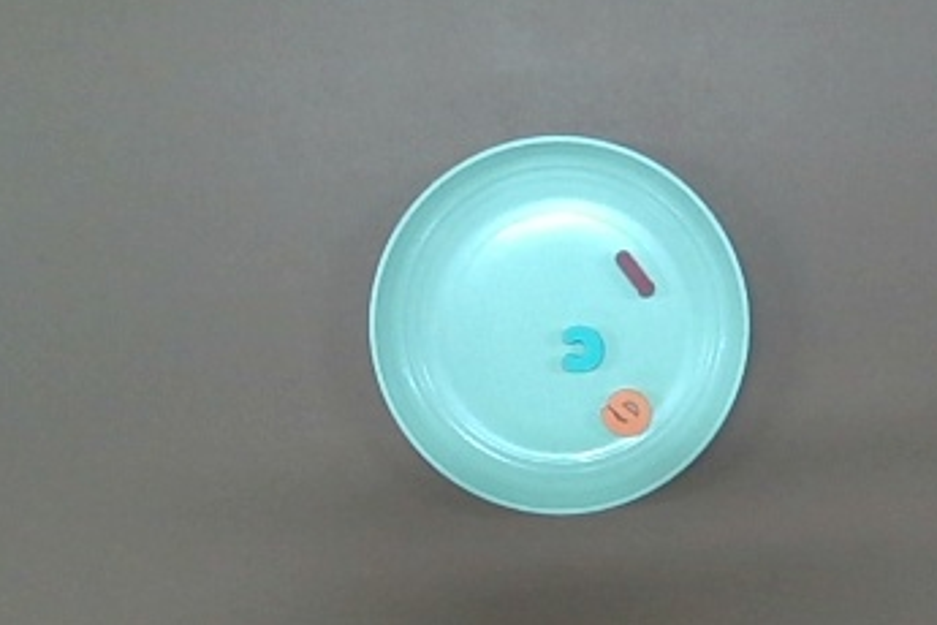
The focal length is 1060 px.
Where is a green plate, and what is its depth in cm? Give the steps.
Pixel: (452, 398)
Opposite edges: (370, 326), (750, 326)
Apparent size = 750 − 370 = 380 px
Physical size ≈ 19.8 cm
Depth = focal length × physical size ÷ apparent size = 1060 × 19.8 ÷ 380 = 55.2 cm
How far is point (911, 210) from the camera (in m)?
0.56
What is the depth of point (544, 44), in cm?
55.3
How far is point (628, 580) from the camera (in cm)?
59.1
